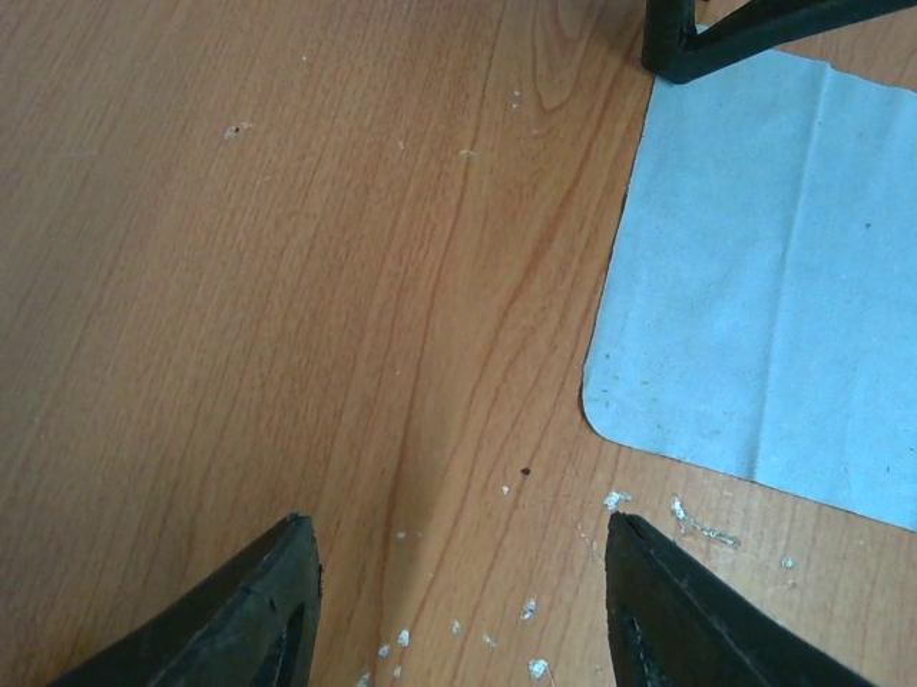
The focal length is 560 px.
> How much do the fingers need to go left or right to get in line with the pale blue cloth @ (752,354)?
About 3 inches to the right, I think.
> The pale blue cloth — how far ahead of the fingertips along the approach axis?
3 inches or so.
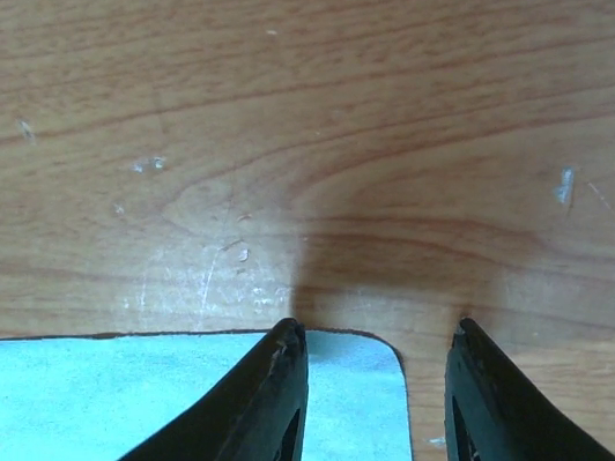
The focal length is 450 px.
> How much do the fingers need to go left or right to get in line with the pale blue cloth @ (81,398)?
About 3 inches to the left, I think.
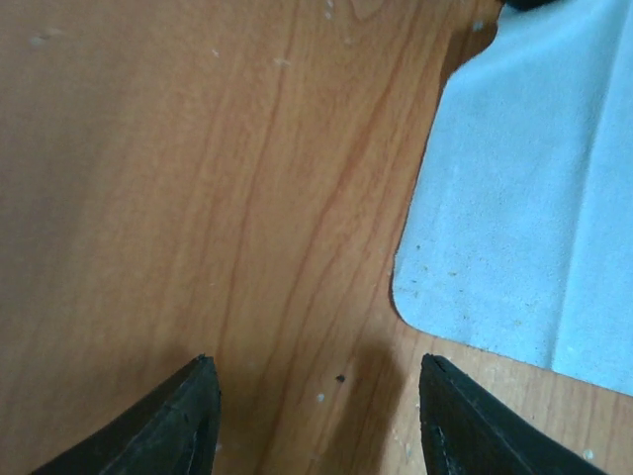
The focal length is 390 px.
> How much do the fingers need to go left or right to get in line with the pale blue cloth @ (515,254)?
About 2 inches to the right, I think.
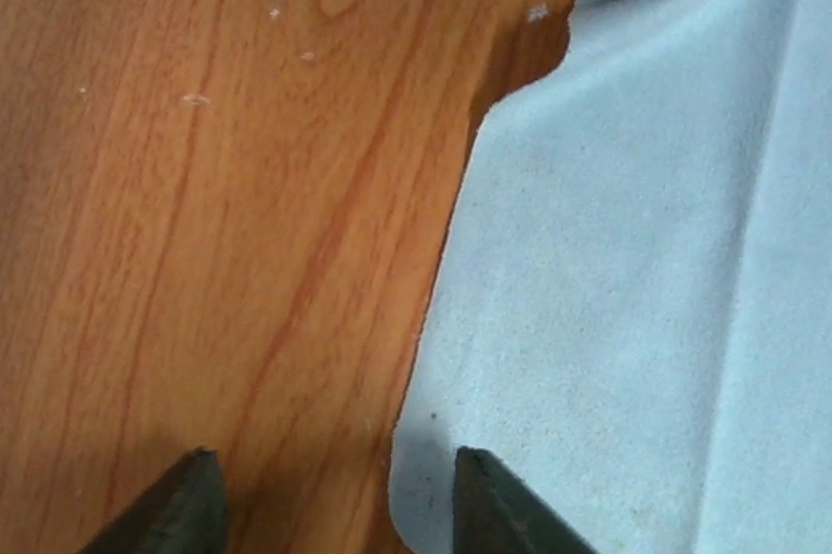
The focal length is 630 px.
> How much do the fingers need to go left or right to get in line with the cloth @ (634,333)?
About 2 inches to the right, I think.
